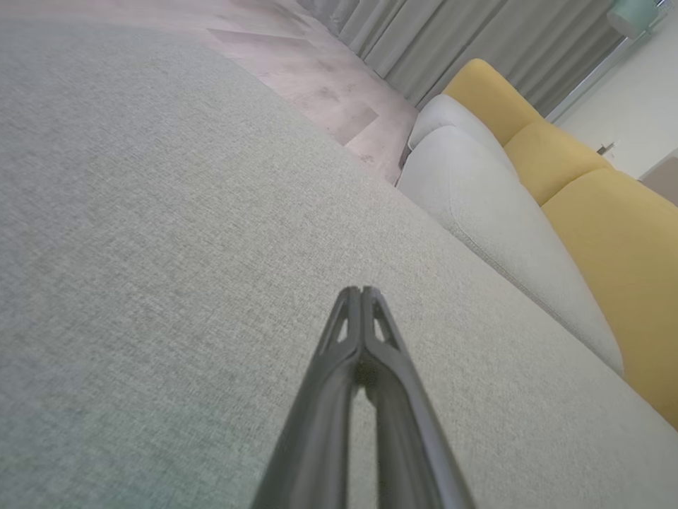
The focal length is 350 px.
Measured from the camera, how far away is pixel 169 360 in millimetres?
134

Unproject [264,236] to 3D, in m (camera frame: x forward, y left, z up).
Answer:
(0.206, 0.043, 0.010)

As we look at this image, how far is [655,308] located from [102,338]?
1.07 m

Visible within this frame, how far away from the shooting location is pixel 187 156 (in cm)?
21.8

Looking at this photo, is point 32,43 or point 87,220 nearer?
point 87,220

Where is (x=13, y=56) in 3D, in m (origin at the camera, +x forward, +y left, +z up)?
(0.200, 0.186, 0.113)

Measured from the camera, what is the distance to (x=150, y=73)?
0.874 feet

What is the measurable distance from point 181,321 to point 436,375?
149mm

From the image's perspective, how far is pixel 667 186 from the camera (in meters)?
1.40

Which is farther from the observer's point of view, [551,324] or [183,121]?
[551,324]

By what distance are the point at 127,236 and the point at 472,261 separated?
13.33 inches

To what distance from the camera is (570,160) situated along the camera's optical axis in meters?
1.62

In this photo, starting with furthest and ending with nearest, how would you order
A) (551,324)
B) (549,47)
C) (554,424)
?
(549,47) > (551,324) > (554,424)

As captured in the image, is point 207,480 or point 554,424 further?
point 554,424

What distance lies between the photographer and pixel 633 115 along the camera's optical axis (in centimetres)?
198.2

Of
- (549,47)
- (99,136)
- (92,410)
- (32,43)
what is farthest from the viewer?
(549,47)

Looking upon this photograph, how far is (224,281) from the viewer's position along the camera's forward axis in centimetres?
17.0

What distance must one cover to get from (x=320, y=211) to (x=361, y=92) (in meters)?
2.42

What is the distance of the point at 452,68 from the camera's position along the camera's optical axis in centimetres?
324.2

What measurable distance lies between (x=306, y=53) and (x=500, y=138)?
1.53 metres

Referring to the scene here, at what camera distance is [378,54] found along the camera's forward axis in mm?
3317

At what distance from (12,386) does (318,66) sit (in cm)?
235.9

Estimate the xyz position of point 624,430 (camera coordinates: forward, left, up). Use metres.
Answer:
(0.315, -0.288, -0.178)
